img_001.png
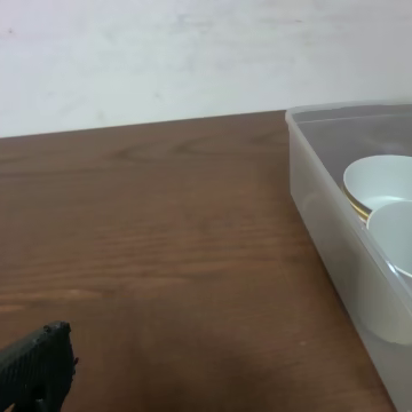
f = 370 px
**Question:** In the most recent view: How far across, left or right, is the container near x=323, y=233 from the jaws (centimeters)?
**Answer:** 7.2 centimeters right, roughly.

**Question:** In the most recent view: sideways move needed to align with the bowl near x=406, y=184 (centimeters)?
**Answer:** Looks like 16.6 centimeters right.

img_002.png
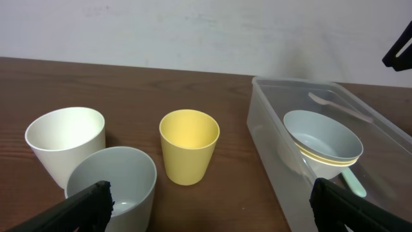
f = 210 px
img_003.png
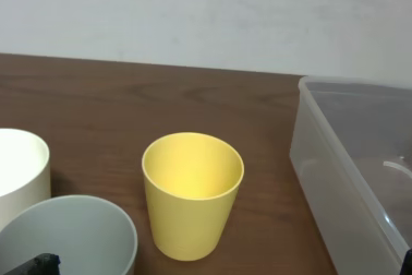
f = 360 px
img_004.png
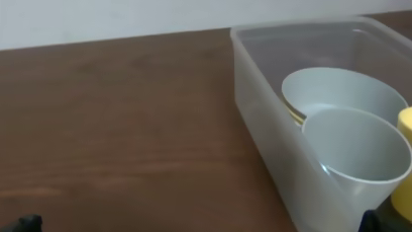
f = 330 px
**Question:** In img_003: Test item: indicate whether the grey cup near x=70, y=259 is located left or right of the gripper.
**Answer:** Easy: left.

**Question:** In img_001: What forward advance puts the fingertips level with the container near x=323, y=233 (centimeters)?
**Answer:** Something like 21.8 centimeters.

